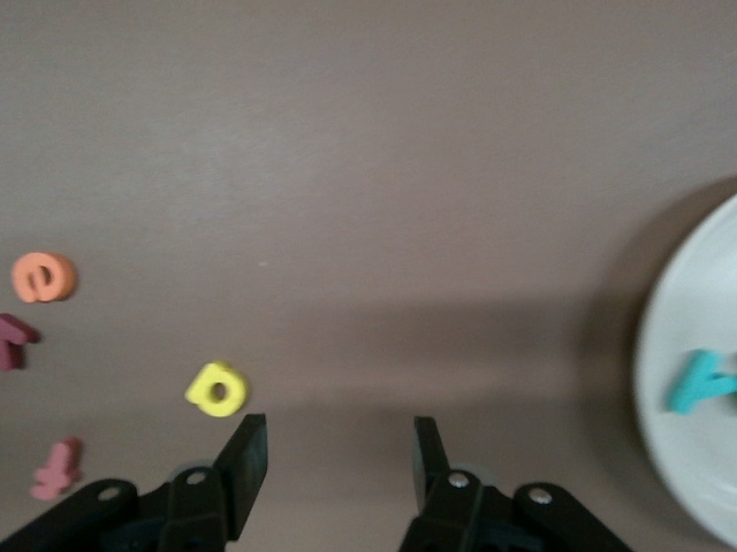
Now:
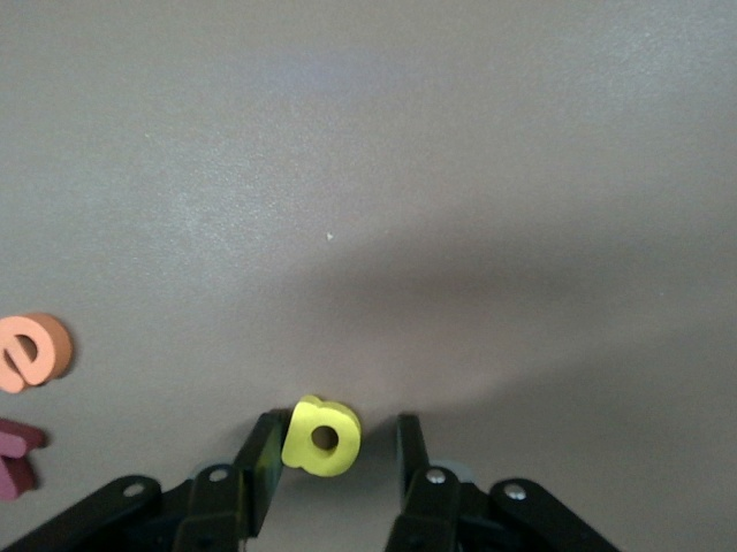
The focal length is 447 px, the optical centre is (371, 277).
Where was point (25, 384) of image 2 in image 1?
[36, 299]
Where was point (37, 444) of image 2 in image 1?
[32, 340]
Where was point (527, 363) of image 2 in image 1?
[367, 382]
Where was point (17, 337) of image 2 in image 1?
[40, 267]
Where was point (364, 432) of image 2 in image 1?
[250, 395]
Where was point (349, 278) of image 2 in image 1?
[268, 293]
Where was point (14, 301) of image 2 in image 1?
[44, 242]
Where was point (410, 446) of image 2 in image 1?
on the gripper
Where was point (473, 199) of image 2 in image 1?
[362, 267]
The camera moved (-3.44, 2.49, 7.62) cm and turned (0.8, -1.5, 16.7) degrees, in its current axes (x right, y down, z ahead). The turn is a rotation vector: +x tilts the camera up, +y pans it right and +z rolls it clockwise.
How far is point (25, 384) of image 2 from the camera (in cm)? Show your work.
Same point in image 1: (36, 299)
Lens distortion: small
Without the rotation = (36, 299) rotated by (-0.8, 1.5, -16.7) degrees = (74, 397)
Parallax in x = 74 − 25 = 49 px
Pixels from centre = 74 − 371 = -297 px
Depth = (focal length × move right − pixels from centre × move ahead) ÷ parallax = (447 × (-3.44) − (-297) × 7.62) ÷ 49 = (-1537.68 − (-2263.14)) ÷ 49 = 725.46 ÷ 49 = 14.8 cm
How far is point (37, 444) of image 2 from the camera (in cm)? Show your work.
Same point in image 1: (32, 340)
Lens distortion: small
Without the rotation = (32, 340) rotated by (-0.8, 1.5, -16.7) degrees = (81, 437)
Parallax in x = 81 − 37 = 44 px
Pixels from centre = 81 − 371 = -290 px
Depth = (focal length × move right − pixels from centre × move ahead) ÷ parallax = (447 × (-3.44) − (-290) × 7.62) ÷ 44 = (-1537.68 − (-2209.8)) ÷ 44 = 672.12 ÷ 44 = 15.3 cm
